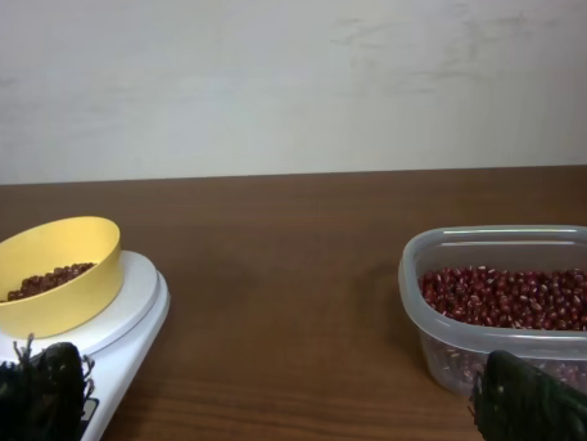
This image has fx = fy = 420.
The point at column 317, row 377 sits thirty-one centimetres from the camera.
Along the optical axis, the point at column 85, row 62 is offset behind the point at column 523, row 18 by ten centimetres.
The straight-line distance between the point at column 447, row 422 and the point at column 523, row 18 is forty-seven centimetres.
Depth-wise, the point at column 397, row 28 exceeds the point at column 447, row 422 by twenty-five centimetres.
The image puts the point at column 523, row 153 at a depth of fifty-seven centimetres.
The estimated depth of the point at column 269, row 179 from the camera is sixty-three centimetres.
